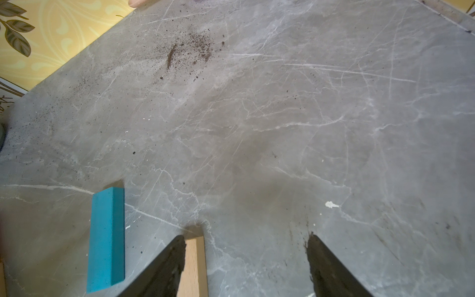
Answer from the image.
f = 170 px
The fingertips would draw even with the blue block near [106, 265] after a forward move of 4 cm.
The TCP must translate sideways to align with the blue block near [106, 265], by 14 cm to the left.
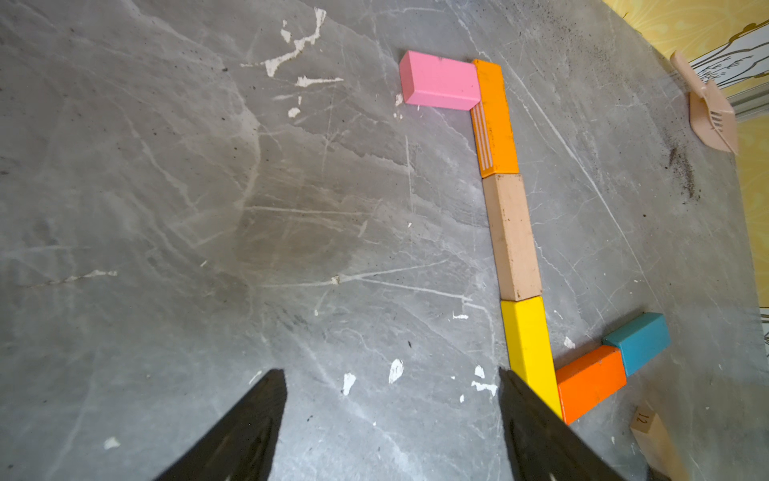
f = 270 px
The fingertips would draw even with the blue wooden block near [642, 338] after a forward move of 12 cm.
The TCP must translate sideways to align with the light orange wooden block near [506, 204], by 9 cm to the right.
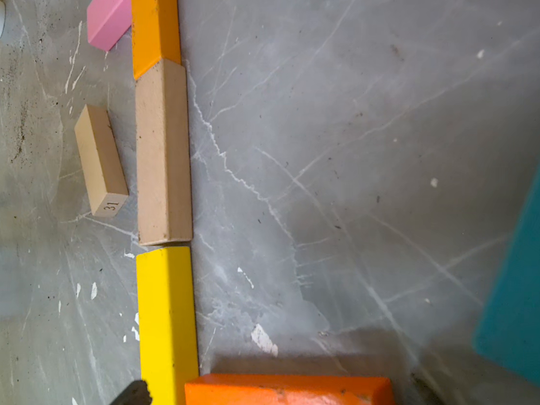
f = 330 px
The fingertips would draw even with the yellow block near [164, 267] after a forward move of 7 cm.
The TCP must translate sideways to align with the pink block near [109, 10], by 11 cm to the left.
